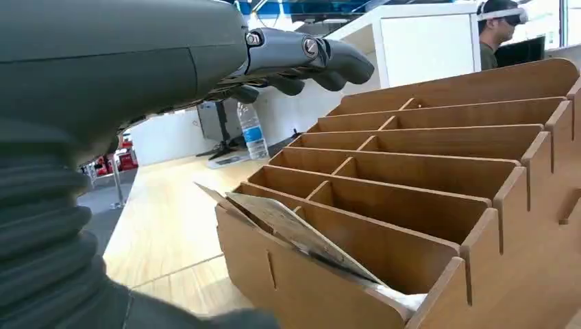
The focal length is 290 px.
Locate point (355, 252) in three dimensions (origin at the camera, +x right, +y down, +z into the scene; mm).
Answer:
(30, 42, 144)

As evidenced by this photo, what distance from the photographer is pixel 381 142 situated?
0.20 m

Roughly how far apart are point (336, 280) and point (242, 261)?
110mm

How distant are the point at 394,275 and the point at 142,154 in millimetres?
1604

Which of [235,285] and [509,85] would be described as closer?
[509,85]

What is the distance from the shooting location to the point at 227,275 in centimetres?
26.5

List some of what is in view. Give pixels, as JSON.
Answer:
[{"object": "water bottle", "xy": [252, 129]}]

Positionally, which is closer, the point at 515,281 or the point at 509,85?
the point at 515,281

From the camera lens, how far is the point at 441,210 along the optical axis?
0.415ft

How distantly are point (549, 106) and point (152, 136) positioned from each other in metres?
1.63

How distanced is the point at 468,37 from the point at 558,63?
13.25 inches

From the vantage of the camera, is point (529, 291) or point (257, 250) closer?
point (529, 291)

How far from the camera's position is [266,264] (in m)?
0.18

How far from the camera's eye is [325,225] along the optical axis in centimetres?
15.9

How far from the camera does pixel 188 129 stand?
1586 mm

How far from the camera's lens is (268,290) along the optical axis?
18.3 centimetres

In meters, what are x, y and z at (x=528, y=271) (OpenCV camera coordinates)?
(0.098, 0.044, 0.122)

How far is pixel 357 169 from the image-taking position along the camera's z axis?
19.5cm
